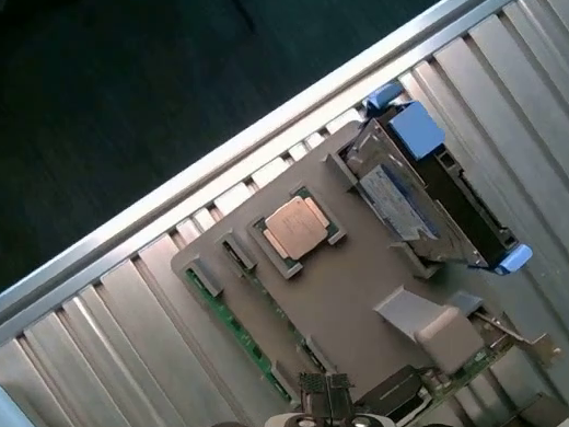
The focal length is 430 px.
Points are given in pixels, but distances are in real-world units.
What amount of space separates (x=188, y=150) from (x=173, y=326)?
93.9 cm

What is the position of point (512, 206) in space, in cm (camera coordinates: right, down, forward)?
(20.9, -0.6, 38.3)

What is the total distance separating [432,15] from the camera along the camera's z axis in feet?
1.289

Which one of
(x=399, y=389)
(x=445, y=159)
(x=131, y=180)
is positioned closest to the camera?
(x=445, y=159)

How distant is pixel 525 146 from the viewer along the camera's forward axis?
1.268 feet

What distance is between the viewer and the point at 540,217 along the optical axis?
1.252 ft

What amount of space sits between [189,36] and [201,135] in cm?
30.1

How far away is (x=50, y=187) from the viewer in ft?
4.122

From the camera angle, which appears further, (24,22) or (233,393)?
(24,22)

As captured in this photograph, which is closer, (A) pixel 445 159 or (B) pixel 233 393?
(A) pixel 445 159

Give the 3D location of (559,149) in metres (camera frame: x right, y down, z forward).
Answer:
(0.255, -0.059, 0.386)

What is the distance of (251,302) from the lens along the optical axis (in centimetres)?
37.1

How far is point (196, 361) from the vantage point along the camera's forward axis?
0.375m

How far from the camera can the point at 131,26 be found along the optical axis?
1.296 meters

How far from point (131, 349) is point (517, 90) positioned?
41.9 cm

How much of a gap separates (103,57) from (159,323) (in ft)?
3.761

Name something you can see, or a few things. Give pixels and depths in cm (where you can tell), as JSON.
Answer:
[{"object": "holder", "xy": [360, 302], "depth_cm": 36.9}, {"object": "ram", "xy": [242, 334], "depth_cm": 35.6}, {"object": "card", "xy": [491, 347]}, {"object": "hard drive", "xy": [415, 187], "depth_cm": 23.9}, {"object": "copper-coloured processor chip", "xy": [297, 229], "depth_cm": 36.0}]

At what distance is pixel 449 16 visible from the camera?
393mm
